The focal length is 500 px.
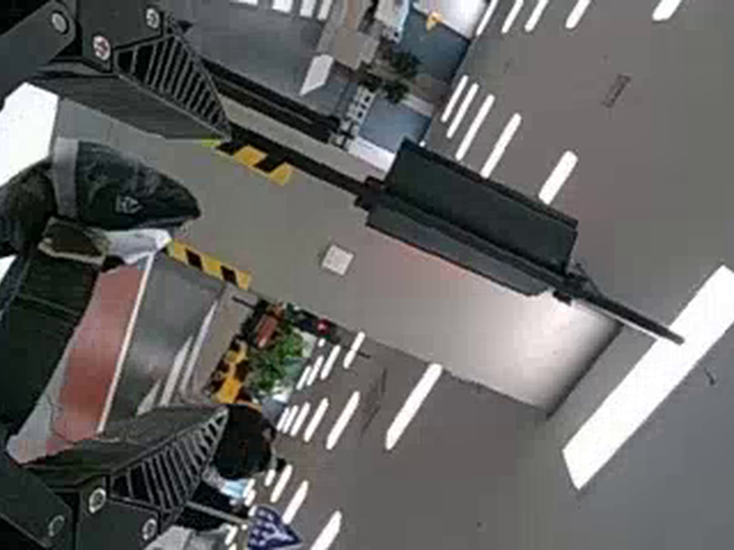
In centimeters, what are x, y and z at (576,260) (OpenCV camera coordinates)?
(141.1, -9.9, 323.2)

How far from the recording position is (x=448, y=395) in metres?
4.410

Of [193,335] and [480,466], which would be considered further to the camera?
[193,335]

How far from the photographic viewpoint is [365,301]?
8.295ft

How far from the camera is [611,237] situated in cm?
294.9

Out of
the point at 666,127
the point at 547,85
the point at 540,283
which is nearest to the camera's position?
the point at 540,283

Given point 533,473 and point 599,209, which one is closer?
point 533,473

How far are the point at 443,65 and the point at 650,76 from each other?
7208 millimetres

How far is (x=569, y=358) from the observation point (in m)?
2.578

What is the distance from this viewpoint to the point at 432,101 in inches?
400.57

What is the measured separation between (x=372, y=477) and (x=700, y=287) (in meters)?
4.252

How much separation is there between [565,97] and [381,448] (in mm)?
4170

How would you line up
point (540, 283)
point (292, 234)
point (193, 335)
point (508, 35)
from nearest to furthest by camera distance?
point (540, 283) → point (292, 234) → point (193, 335) → point (508, 35)

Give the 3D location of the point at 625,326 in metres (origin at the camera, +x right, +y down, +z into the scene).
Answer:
(1.335, 0.269, 2.466)

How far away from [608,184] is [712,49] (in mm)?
948

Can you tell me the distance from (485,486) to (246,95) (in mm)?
2691

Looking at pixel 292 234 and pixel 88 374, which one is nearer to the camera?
pixel 292 234

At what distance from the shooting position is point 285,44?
14.155 ft

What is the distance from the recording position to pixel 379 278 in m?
2.462

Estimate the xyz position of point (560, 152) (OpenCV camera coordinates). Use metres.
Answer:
(1.699, -1.075, 4.213)

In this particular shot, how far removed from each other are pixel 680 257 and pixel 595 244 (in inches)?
31.54

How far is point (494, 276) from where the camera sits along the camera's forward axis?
69.25 inches

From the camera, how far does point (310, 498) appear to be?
6.842m
